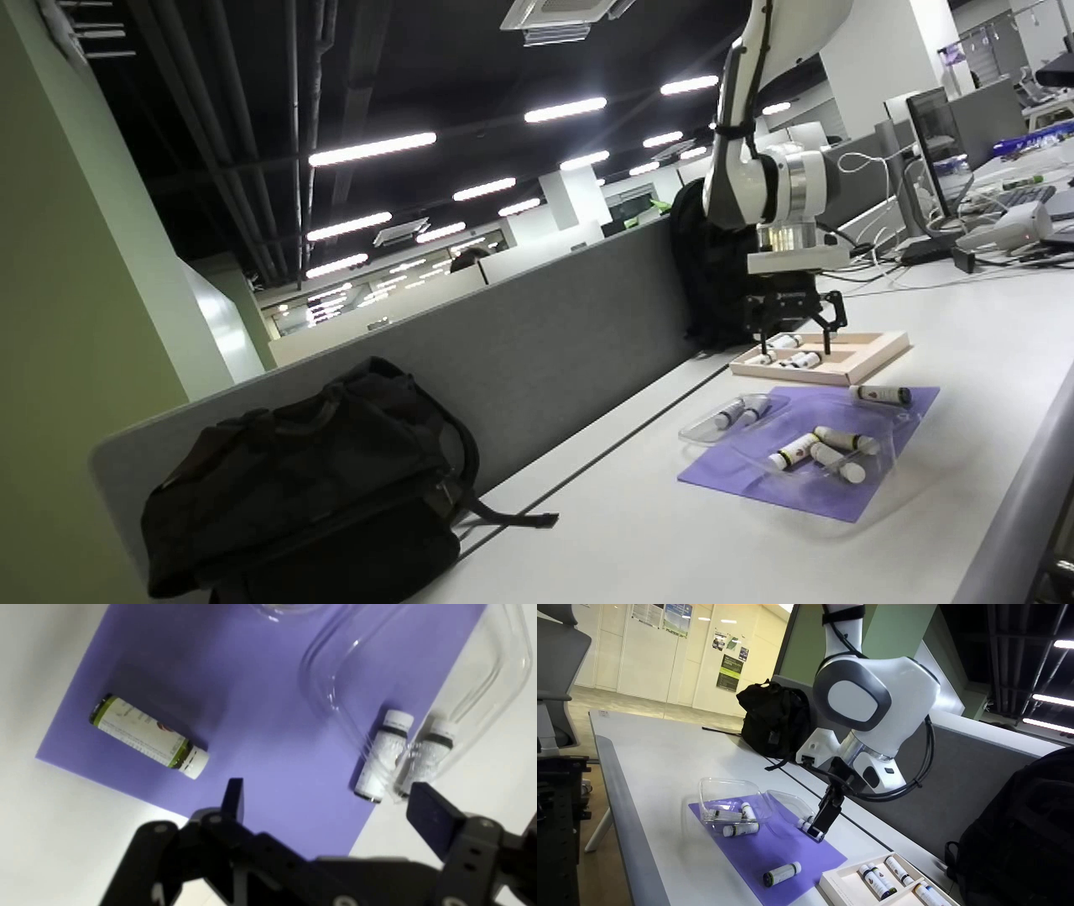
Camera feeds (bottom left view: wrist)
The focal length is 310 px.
The breadth of the loose bottle at [148, 734] is about 1 inch.
